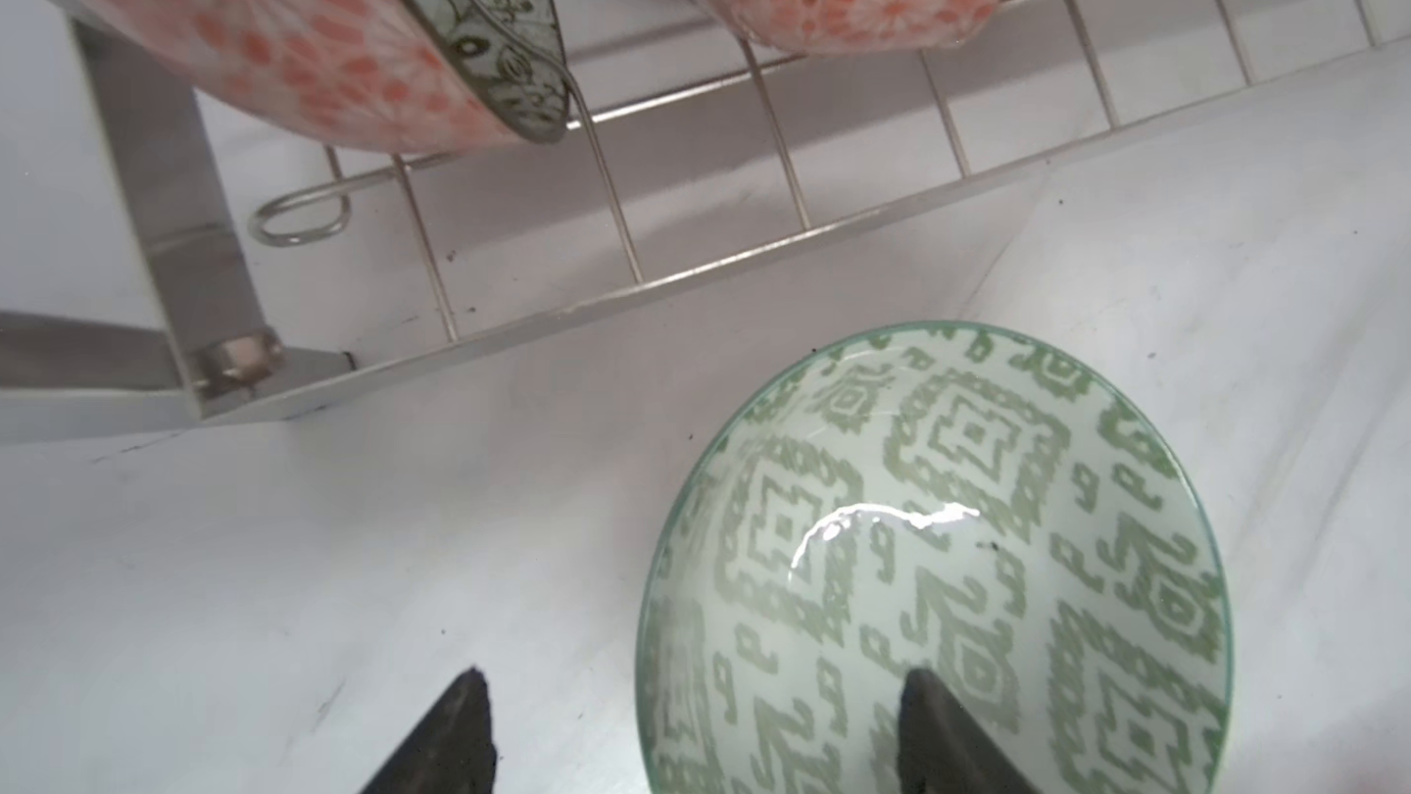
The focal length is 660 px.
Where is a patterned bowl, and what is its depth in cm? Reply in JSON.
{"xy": [939, 509], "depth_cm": 17.5}
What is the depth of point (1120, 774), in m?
0.140
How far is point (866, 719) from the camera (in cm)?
16.7
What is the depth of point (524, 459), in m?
0.170
